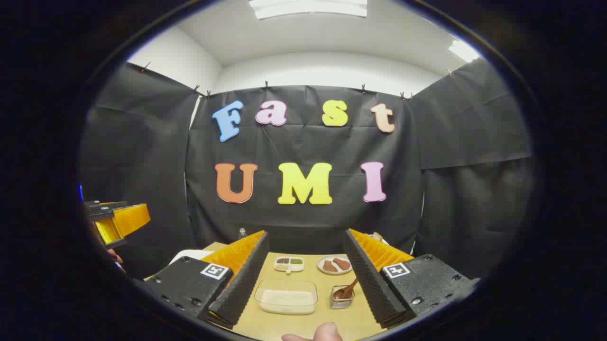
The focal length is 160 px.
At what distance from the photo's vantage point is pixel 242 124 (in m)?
1.028

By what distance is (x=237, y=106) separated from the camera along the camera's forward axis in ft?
3.381

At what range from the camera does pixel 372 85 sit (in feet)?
4.240

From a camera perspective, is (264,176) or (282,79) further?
(282,79)

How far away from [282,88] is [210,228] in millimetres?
1420

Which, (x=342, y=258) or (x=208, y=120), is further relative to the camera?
(x=208, y=120)

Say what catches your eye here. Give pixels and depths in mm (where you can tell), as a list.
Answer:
- rice container (287, 296)
- small divided dish (289, 263): 698 mm
- small chopstick holder (340, 301)
- rice cooker (190, 255)

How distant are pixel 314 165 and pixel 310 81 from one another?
3.587ft

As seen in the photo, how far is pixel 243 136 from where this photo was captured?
3.350 feet

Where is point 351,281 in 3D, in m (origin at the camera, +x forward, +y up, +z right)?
(0.513, -0.565, 0.214)

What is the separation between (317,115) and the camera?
3.594 ft

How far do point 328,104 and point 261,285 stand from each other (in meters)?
1.415

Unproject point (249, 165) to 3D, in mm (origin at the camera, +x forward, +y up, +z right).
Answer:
(1009, 69, -390)

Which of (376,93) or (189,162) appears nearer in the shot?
(189,162)

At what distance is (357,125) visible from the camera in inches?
42.48

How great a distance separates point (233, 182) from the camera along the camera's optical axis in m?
0.977

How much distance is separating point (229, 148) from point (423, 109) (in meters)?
1.662

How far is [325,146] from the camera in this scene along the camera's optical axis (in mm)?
1056
